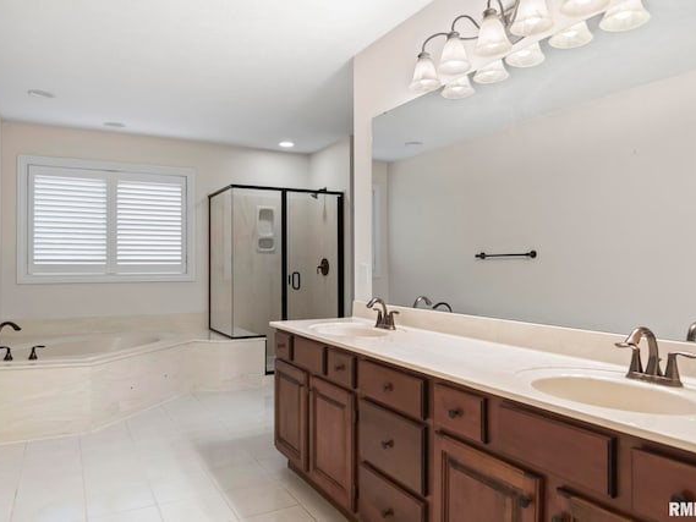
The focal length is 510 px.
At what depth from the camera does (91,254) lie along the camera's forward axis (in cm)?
495

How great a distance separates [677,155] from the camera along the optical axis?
5.33 ft

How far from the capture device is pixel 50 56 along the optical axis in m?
3.19

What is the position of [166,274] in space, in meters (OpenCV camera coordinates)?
(-1.89, 0.14, 5.29)

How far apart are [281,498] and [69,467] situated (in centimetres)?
134

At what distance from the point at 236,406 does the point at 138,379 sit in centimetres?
81

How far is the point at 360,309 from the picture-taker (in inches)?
127

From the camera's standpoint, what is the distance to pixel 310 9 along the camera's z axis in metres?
2.64

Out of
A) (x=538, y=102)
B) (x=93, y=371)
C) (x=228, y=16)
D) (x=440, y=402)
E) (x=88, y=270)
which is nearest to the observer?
(x=440, y=402)

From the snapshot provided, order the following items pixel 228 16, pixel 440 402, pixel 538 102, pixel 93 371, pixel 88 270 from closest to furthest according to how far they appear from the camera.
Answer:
pixel 440 402, pixel 538 102, pixel 228 16, pixel 93 371, pixel 88 270

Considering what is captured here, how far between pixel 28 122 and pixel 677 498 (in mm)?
5411

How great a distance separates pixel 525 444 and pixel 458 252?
133 cm

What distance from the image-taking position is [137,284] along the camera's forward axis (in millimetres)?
5170

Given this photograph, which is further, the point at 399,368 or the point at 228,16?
the point at 228,16

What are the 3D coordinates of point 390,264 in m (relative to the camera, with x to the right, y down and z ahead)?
(0.26, 0.02, 3.07)

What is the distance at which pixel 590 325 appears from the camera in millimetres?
1886

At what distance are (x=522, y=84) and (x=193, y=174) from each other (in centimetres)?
401

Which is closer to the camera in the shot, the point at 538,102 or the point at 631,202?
the point at 631,202

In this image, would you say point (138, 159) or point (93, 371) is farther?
point (138, 159)

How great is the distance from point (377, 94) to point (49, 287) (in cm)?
368

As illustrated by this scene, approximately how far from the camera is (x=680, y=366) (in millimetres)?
1596

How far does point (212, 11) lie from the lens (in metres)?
2.65

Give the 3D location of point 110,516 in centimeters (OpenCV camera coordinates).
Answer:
(-110, 118, 233)
